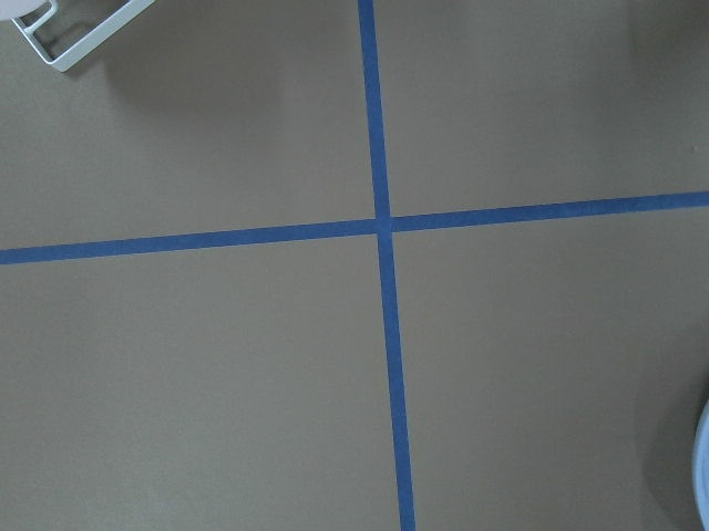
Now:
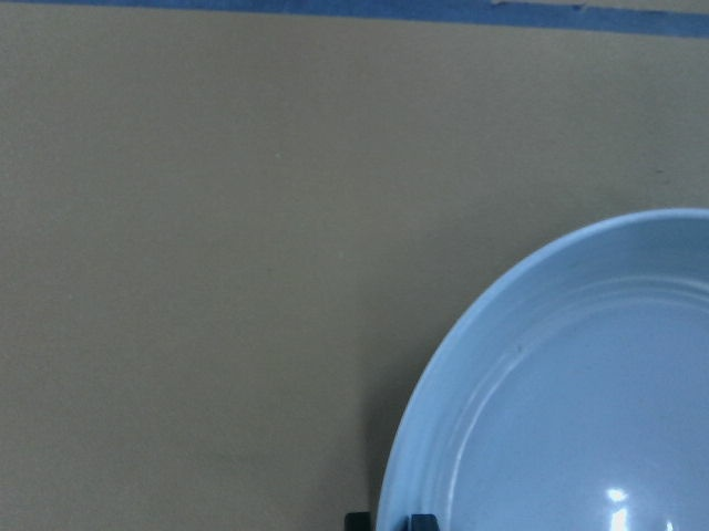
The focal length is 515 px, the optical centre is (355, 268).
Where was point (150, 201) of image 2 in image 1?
[560, 317]
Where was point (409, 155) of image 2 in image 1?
[685, 280]
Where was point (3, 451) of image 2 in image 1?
[508, 436]
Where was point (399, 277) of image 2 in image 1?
[683, 343]
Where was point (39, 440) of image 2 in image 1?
[522, 430]
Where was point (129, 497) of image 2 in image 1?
[564, 452]
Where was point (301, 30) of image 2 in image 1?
[626, 220]
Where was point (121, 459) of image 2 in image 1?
[559, 436]
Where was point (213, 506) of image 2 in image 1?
[602, 454]
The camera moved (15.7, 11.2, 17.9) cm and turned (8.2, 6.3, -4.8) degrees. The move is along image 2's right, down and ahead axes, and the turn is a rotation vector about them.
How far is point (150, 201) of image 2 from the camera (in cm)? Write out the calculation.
Match in image 1: (560, 317)
Lens distortion: small
Corrected for the turn = (560, 317) rotated by (-8.2, -6.3, 4.8) degrees = (494, 404)
Parallax in x = 494 - 150 = 344 px
Pixels from centre = 494 - 355 = 139 px
Depth = (focal length · move right - pixels from centre · move ahead) / parallax = (515 · 15.7 - 139 · 17.9) / 344 = (8085.5 - 2488.1) / 344 = 5597.4 / 344 = 16.3 cm
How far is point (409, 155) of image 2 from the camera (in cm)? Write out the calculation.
Match in image 1: (685, 280)
Lens distortion: small
Corrected for the turn = (685, 280) rotated by (-8.2, -6.3, 4.8) degrees = (610, 376)
Parallax in y = 376 - 155 = 221 px
Pixels from centre = 376 - 268 = 108 px
Depth = (focal length · move down - pixels from centre · move ahead) / parallax = (515 · 11.2 - 108 · 17.9) / 221 = (5768 - 1933.2) / 221 = 3834.8 / 221 = 17.4 cm
